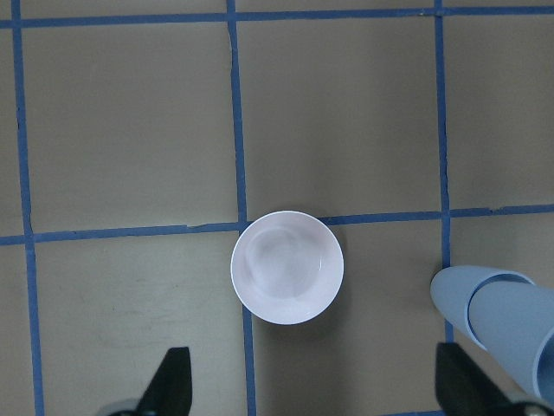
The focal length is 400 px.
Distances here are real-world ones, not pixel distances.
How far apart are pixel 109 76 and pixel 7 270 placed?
248 millimetres

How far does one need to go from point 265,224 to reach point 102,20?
0.972 ft

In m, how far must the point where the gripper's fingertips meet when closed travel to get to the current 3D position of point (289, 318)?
0.282

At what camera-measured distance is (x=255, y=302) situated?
44.5 centimetres

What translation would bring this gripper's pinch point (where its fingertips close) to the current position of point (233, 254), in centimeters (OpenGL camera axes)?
(-6.1, 1.0, -26.8)

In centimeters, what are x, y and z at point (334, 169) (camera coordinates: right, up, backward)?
(6.5, 4.7, -47.1)

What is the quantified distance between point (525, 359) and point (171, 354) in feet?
0.915

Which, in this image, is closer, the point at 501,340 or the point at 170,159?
the point at 501,340

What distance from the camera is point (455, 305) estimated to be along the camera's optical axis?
40.8 cm

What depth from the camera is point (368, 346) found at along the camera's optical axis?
0.475m

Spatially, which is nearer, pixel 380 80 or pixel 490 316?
pixel 490 316

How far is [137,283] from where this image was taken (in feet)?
1.509

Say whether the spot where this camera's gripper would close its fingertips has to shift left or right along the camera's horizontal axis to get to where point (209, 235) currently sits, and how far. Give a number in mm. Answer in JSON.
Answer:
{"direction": "left", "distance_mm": 94}

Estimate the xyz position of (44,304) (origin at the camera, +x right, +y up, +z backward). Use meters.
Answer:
(-0.266, -0.108, -0.455)

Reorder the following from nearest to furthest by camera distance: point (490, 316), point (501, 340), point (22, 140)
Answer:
point (501, 340) → point (490, 316) → point (22, 140)

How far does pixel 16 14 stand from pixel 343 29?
371mm

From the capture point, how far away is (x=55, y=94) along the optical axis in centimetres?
45.3

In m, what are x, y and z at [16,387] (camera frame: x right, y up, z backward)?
(-0.299, -0.202, -0.453)

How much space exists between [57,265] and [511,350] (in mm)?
458

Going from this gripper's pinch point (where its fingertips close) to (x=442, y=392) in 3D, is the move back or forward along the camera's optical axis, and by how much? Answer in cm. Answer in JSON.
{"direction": "back", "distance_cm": 2.0}

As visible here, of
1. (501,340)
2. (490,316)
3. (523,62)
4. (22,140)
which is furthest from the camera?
(523,62)

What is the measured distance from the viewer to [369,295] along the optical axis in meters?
0.474

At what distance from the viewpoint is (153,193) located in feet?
1.509

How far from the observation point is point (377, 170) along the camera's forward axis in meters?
0.473

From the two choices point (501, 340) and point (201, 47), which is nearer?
point (501, 340)

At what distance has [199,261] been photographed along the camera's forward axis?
1.521ft

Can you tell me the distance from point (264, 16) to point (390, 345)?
1.355 ft
